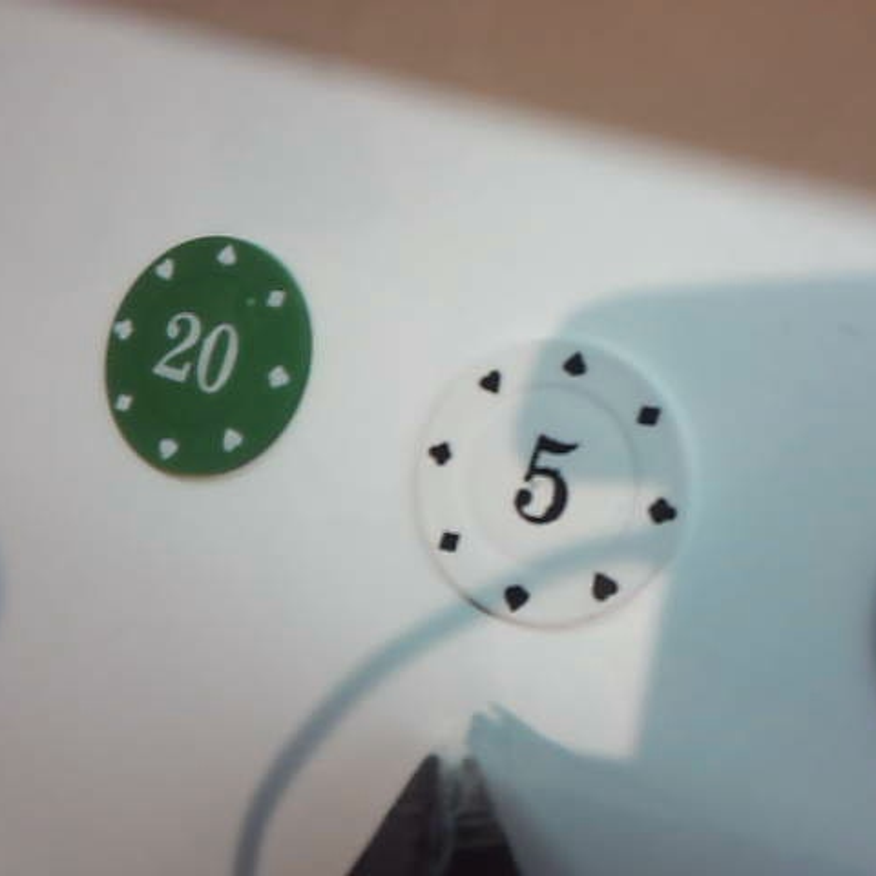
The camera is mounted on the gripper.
side shift to align with the green chip at (x=210, y=329): 43 mm to the left
axial distance tip to the green chip at (x=210, y=329): 60 mm
planar gripper move to the white chip at (x=555, y=510): 12 mm to the right; 14 mm up
the white chip at (x=555, y=510) camera distance: 112 mm
